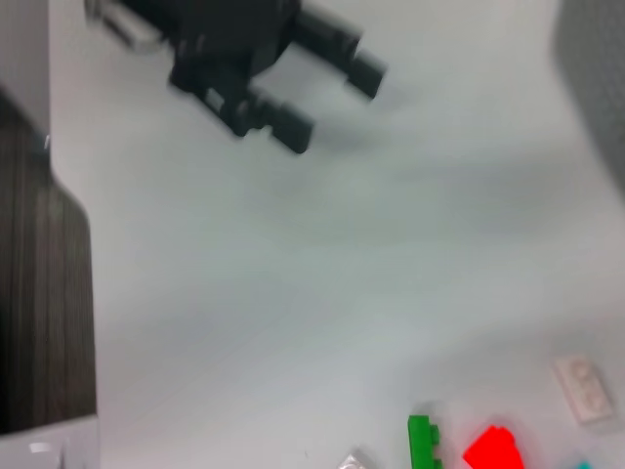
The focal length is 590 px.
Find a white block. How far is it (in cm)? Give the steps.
Location: (585, 386)
Opposite edges: (565, 396), (602, 379)
Apparent size = sqrt((602 - 565)^2 + (396 - 379)^2) = 41 px
Actual size: about 2.0 cm
Distance = focal length * actual size / apparent size = 590 * 2.0 / 41 = 28.8 cm
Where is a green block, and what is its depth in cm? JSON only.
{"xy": [425, 441], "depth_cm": 28.6}
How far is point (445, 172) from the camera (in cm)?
37.5
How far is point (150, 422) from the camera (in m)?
0.317
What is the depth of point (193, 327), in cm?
34.1
